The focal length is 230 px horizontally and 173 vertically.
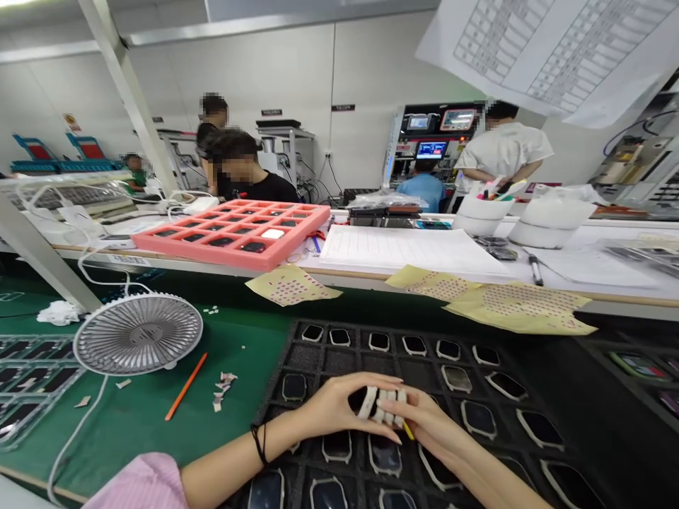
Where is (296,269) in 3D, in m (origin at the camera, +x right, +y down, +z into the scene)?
(-0.078, 0.036, 0.385)

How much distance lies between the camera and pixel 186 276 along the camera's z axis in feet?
2.417

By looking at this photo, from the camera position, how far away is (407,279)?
373 millimetres

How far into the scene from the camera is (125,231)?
0.441 m

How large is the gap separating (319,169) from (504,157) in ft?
6.816

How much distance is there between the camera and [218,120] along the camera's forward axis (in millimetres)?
1565

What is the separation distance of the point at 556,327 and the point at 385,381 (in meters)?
0.300

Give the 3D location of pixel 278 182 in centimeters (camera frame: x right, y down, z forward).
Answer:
(-32.8, -50.5, 115.3)

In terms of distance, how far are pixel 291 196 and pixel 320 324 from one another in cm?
94.6

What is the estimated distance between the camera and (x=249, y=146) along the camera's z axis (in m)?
0.941

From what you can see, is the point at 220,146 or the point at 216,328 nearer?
the point at 216,328

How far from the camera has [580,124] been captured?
22.8 centimetres

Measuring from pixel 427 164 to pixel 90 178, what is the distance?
96.22 inches

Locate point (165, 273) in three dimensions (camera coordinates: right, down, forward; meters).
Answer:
(-0.639, 0.094, 0.738)

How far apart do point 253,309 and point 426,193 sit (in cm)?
225.2

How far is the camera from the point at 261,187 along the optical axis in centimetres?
114.3

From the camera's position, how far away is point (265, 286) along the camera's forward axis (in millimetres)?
425

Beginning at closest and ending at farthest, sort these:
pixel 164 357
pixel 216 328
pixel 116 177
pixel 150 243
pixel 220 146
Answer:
1. pixel 164 357
2. pixel 150 243
3. pixel 216 328
4. pixel 116 177
5. pixel 220 146

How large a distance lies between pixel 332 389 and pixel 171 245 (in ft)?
1.330

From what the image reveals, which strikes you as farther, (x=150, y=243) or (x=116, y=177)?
(x=116, y=177)

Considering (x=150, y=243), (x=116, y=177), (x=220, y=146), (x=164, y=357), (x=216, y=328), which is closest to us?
(x=164, y=357)

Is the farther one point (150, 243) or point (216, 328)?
point (216, 328)

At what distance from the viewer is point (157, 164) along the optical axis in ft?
2.132
